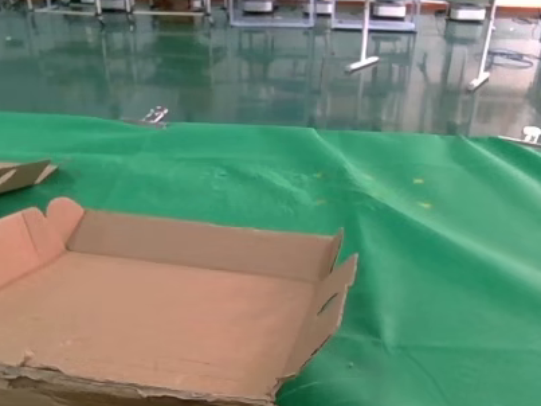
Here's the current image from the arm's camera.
<question>What's the z-distance of the spot at pixel (x=371, y=159) from the camera, in meters? Number only.</question>
<answer>0.647</answer>
<question>Tell me the distance from the viewpoint to the spot at pixel (x=377, y=284). Report lengths in meters. Number only.</question>
<answer>0.420</answer>
<question>The spot at pixel (x=202, y=14) is less than 10 m from camera, true?</question>
<answer>yes</answer>
<question>Would you say the spot at pixel (x=505, y=354) is behind the spot at pixel (x=234, y=252), depth-wise, from the camera's view?</question>
<answer>no</answer>
